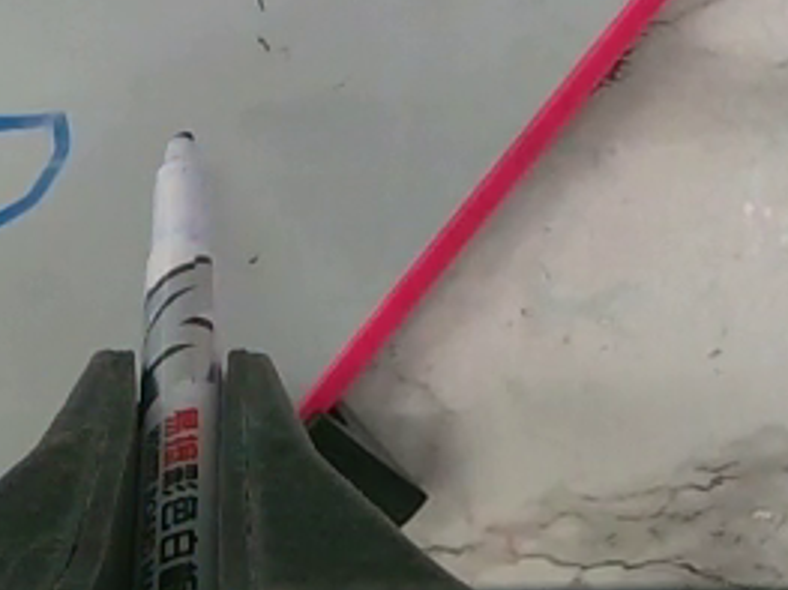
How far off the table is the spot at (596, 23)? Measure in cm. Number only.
1.9
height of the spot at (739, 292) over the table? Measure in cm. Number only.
0.0
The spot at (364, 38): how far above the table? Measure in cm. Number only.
4.2
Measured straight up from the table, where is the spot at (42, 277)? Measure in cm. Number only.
5.9
